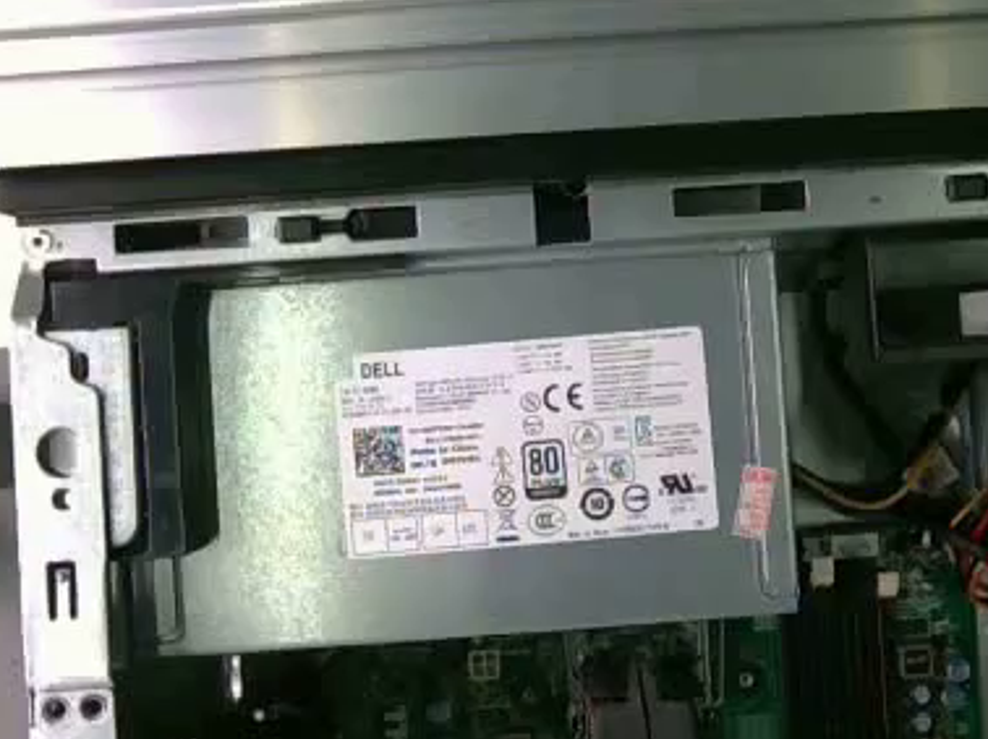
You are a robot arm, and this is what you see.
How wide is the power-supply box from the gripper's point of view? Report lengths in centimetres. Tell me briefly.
I'd put it at 7.6 centimetres.
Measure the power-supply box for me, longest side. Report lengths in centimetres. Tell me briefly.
11.9 centimetres end to end.
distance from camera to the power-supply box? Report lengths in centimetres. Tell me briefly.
Somewhere near 21.5 centimetres.
